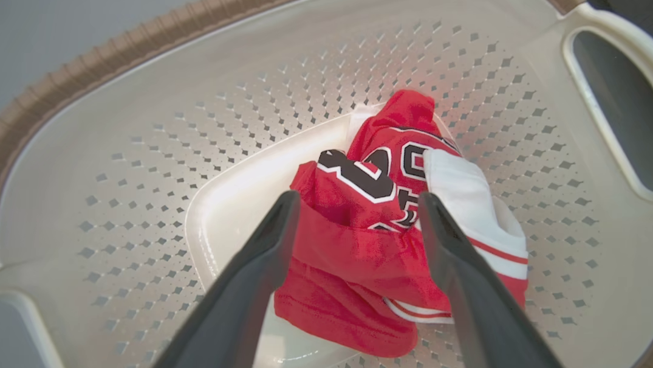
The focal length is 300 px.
What's the 3D distance the spot at [119, 81] to the spot at [406, 149]? Roughly is fine. Spell it out.

one hundred seventy-one millimetres

How far from the camera would you say the spot at [361, 260] is? Roughly is fine. Spell it out.

one hundred seventy-six millimetres

Tell me how far into the scene the spot at [259, 191] sits, measured from the camera. Roughly is fine. Spell it out.

two hundred sixty-nine millimetres

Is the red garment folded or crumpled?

The red garment is crumpled.

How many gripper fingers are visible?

Two fingers

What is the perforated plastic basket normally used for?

Laundry

